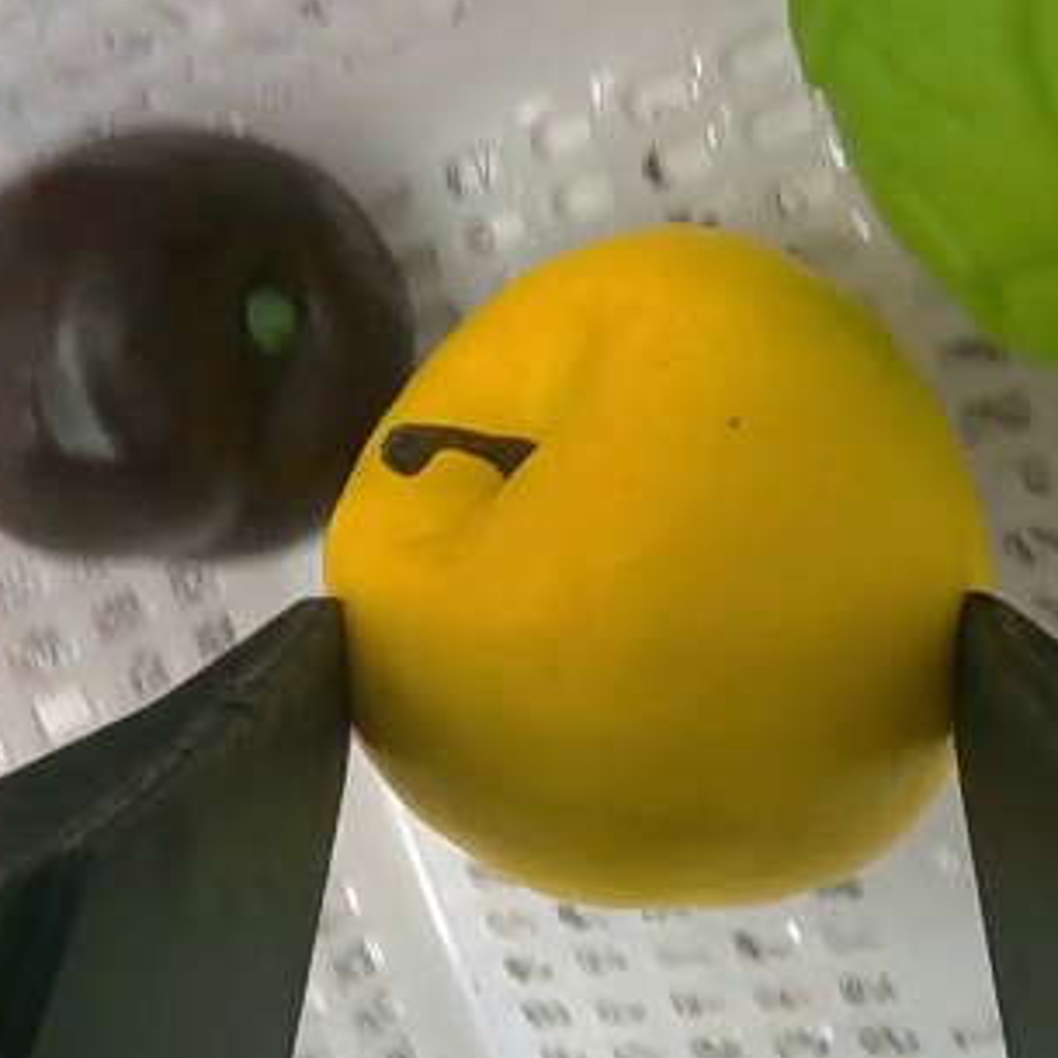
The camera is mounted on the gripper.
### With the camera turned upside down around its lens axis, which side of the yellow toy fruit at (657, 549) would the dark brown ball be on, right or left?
right

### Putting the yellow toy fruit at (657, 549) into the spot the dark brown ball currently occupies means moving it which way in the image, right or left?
left

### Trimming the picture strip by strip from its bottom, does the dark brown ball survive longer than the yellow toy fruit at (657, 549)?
yes

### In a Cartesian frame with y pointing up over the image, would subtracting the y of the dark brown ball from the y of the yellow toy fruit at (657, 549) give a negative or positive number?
negative

